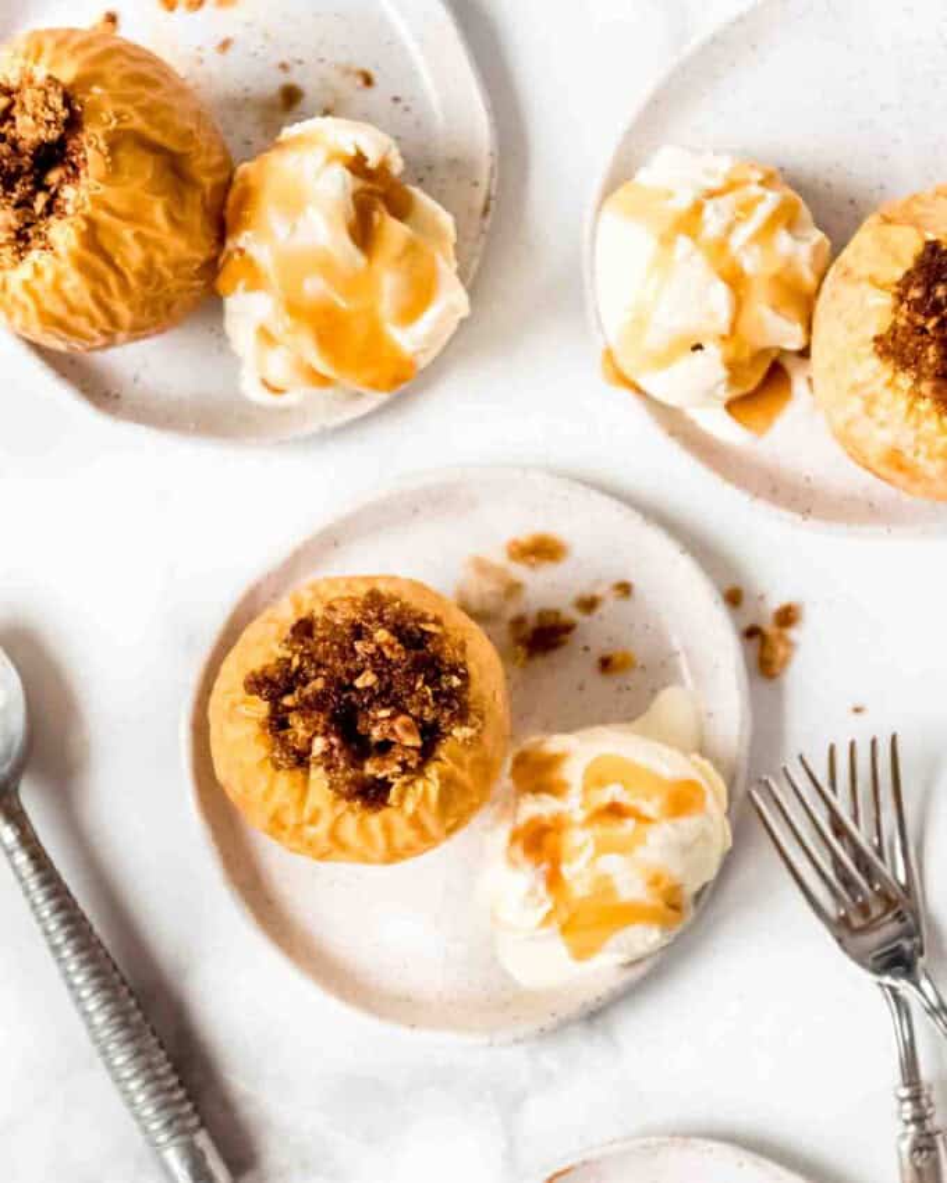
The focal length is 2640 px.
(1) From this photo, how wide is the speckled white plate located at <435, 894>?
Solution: 16 cm.
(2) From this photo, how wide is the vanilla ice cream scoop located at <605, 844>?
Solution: 6 cm.
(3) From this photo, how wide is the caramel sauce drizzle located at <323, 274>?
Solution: 5 cm.
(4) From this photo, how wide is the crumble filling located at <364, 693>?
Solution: 5 cm.
